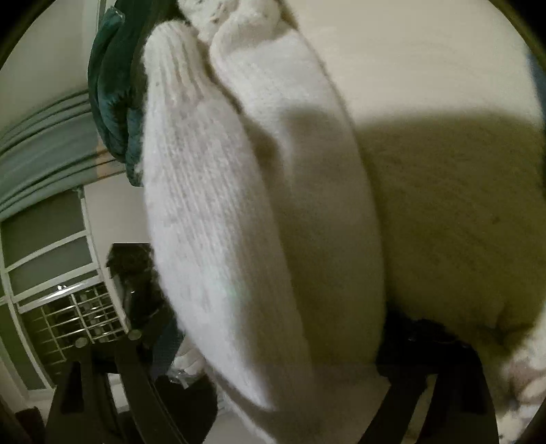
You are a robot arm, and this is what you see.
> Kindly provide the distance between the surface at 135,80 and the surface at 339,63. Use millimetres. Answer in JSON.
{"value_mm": 506}
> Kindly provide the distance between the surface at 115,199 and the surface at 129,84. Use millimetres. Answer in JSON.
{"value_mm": 1070}
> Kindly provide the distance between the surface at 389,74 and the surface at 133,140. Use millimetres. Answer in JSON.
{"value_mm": 720}
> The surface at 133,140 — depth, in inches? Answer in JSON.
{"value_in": 21}
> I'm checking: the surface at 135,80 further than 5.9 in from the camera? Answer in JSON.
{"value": true}
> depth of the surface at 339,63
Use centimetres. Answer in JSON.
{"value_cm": 5}
